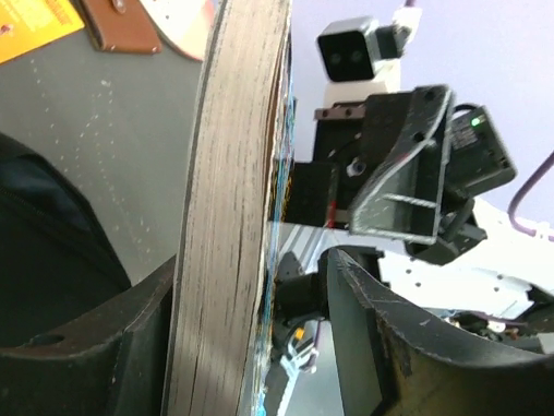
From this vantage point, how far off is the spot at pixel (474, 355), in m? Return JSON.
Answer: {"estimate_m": 0.063}
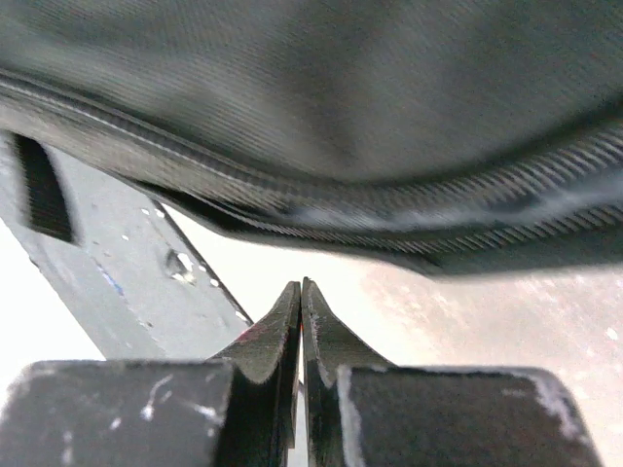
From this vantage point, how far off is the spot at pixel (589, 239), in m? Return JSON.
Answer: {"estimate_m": 0.118}
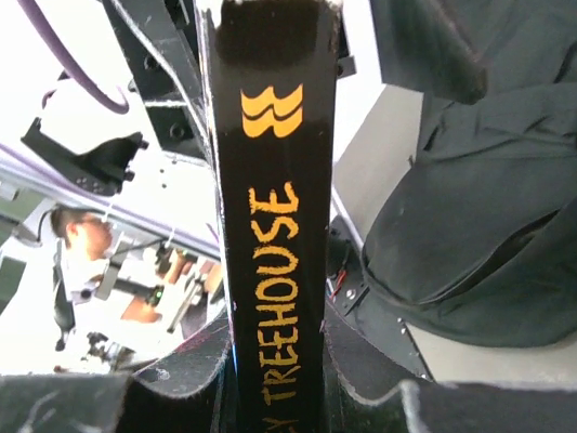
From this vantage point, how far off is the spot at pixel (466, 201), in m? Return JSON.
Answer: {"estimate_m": 0.410}
